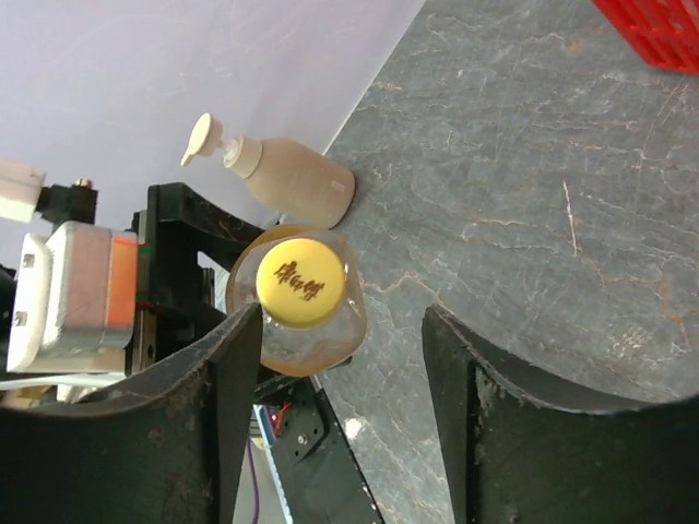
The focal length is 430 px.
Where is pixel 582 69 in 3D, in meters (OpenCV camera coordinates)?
(0.208, -0.172, 0.375)

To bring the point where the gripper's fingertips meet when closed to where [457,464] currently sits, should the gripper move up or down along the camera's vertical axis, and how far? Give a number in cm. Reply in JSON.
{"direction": "down", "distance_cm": 3.1}

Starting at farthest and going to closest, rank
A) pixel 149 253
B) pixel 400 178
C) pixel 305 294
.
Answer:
1. pixel 400 178
2. pixel 149 253
3. pixel 305 294

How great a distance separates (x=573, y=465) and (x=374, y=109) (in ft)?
1.91

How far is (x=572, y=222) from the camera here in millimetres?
344

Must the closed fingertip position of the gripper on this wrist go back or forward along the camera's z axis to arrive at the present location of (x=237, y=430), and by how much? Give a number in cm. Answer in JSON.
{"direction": "back", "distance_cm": 3.9}

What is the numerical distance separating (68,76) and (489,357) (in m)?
0.63

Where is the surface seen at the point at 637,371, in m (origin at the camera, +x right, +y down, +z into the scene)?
(0.195, 0.073, 0.285)

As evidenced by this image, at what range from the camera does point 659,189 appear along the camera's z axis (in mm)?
306

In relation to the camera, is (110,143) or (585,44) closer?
(585,44)

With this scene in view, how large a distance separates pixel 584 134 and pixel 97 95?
0.57 m

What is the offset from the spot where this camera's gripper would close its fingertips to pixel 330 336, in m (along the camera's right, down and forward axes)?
(-0.005, 0.012, 0.024)

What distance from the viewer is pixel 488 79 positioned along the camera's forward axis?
451 mm

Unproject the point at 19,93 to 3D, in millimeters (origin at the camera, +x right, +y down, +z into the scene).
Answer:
(-403, -209, 519)

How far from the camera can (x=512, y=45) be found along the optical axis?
440 mm

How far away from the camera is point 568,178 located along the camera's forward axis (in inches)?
14.08

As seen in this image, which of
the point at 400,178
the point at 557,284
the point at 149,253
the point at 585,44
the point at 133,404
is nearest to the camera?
the point at 133,404

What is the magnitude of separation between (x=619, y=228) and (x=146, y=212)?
0.32 m

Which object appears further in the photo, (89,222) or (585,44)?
(585,44)

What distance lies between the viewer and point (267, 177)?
48.9 cm

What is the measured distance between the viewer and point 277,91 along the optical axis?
2.097 ft

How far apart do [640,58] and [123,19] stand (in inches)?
21.80

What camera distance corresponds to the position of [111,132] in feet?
1.92

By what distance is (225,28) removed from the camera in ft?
1.85

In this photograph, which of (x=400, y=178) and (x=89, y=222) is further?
(x=400, y=178)

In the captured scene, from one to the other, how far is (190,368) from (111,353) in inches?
4.49

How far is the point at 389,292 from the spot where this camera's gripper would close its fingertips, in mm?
327
